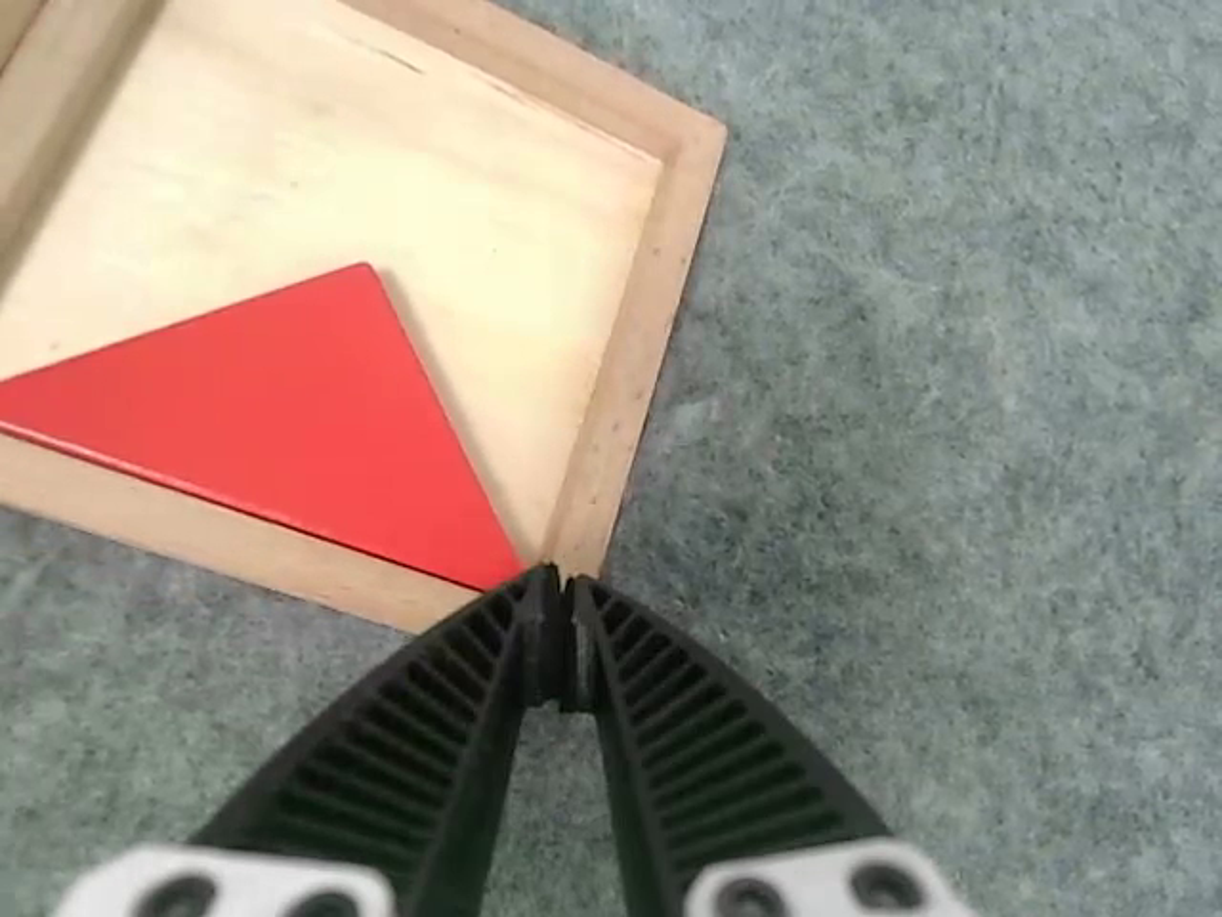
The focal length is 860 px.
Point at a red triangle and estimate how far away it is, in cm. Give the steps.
Location: (270, 449)
Edges: (248, 513), (328, 274)
Size in pixels = √((328 - 248)² + (513 - 274)²) = 252 px
Physical size ≈ 4.4 cm
Distance = focal length × physical size / size in pixels = 860 × 4.4 / 252 = 15.0 cm
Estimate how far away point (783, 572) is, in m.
0.180
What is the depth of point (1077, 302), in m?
0.223
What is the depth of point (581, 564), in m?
0.164
